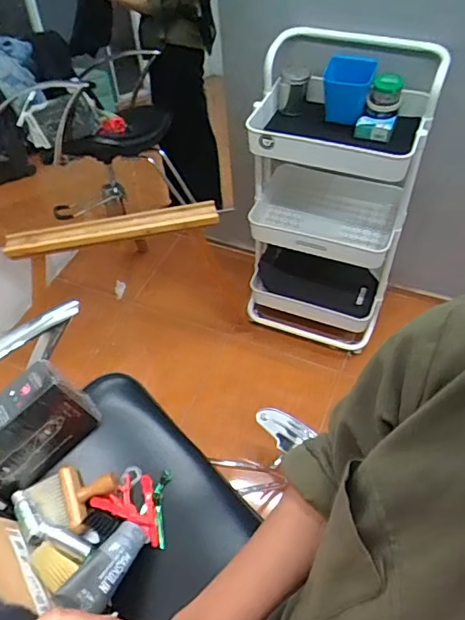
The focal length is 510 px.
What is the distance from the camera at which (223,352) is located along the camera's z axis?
1.88 meters

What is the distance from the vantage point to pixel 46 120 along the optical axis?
200.5 centimetres

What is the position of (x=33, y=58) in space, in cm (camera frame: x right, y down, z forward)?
(-85.4, -107.5, 216.2)

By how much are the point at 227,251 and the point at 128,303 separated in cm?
48.5

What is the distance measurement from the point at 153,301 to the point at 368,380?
168.8cm

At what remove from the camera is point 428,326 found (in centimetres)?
30.5

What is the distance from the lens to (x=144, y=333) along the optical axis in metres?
1.94

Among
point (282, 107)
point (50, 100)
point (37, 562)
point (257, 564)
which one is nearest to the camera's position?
point (257, 564)

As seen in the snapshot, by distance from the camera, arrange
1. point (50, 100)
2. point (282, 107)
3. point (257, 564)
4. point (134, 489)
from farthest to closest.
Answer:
point (50, 100)
point (282, 107)
point (134, 489)
point (257, 564)

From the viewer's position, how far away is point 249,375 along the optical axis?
1.90 meters

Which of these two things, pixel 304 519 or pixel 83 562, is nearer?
pixel 304 519

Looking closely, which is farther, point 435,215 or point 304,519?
point 435,215

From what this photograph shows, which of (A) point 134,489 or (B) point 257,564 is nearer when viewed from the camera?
(B) point 257,564

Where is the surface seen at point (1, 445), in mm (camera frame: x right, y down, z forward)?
(-381, 222, 825)

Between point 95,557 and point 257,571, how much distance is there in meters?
0.47

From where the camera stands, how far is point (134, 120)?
215.9cm

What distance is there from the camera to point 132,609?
796mm

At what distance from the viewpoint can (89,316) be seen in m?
1.90

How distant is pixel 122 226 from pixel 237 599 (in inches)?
48.08

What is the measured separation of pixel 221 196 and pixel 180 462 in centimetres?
200.2

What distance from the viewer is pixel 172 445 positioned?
977 mm

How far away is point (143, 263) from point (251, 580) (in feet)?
5.98

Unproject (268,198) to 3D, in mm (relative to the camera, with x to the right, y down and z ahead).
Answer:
(116, -364, 1667)
